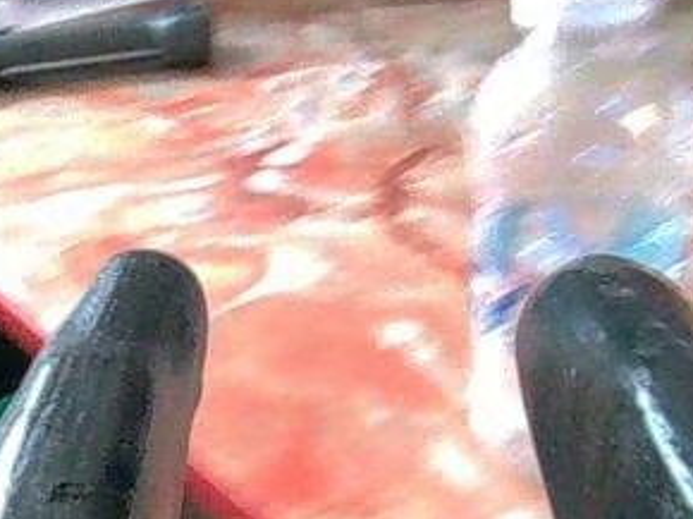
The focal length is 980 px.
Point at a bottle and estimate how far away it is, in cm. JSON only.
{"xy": [584, 118], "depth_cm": 21.3}
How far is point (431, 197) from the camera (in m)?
0.44
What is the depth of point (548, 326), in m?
0.10
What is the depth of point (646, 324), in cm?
8.5
